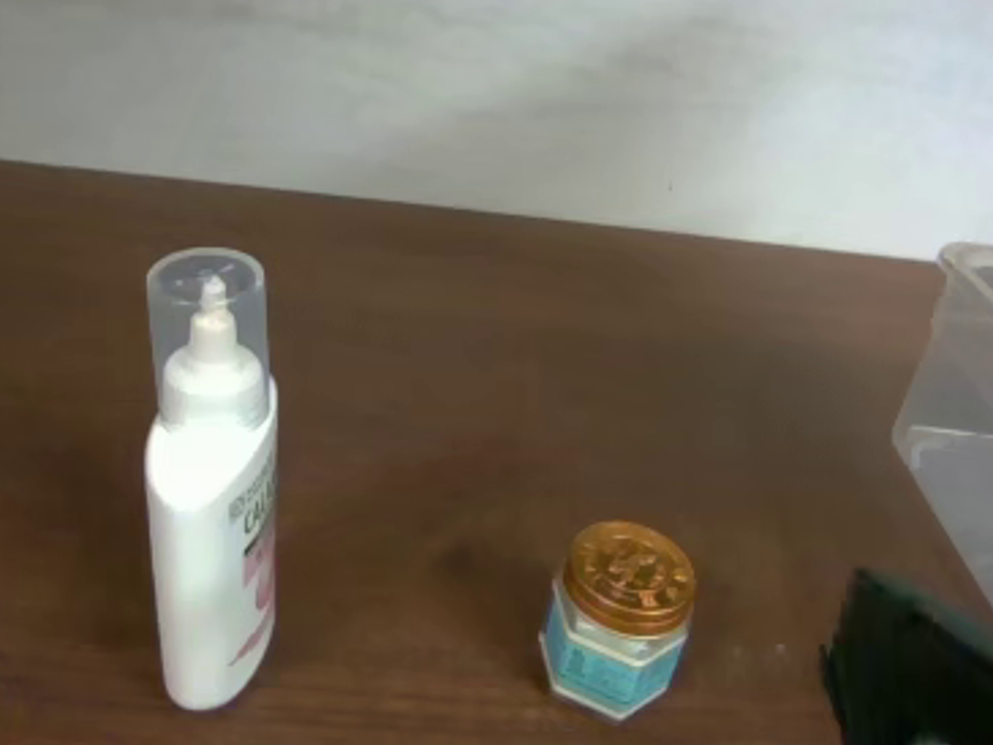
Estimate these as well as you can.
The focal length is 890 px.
Would you agree or disagree that, from the camera's view, the white bottle near <213, 430> is not on the gripper's right? Agree.
Of the right or left border of the picture, which does the white bottle near <213, 430> sit away from? Right.
